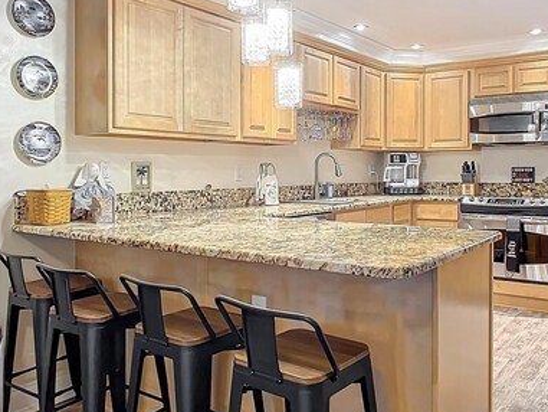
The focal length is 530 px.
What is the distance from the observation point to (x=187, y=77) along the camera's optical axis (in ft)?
10.7

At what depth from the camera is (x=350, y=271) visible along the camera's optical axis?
1566 mm

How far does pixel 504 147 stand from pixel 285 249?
4183 mm

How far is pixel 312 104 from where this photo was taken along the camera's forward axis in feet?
14.6

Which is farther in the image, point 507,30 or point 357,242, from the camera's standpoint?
point 507,30

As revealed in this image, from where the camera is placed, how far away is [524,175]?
512 centimetres

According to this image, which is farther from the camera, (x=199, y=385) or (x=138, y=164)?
(x=138, y=164)

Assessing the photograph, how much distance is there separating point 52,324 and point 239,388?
999 millimetres

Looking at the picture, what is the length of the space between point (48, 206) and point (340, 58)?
295 cm

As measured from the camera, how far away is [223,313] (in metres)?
1.78

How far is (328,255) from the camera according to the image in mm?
1735

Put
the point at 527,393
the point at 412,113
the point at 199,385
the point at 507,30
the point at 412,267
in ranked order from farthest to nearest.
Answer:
the point at 412,113 → the point at 507,30 → the point at 527,393 → the point at 199,385 → the point at 412,267

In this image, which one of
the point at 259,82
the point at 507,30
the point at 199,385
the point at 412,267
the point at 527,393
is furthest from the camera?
the point at 507,30

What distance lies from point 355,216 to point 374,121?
1360mm

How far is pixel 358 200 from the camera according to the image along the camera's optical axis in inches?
187

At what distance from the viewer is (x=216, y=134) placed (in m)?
3.45

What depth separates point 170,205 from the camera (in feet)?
11.6

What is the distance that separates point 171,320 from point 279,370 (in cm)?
64

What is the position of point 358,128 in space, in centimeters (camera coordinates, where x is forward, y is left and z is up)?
(508, -84, 76)

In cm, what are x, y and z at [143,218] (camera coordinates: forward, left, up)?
(319, 75, -7)

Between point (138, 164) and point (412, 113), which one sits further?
point (412, 113)

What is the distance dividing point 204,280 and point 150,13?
1.58 metres

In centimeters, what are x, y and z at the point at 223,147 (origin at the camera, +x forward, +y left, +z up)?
(394, 36, 43)
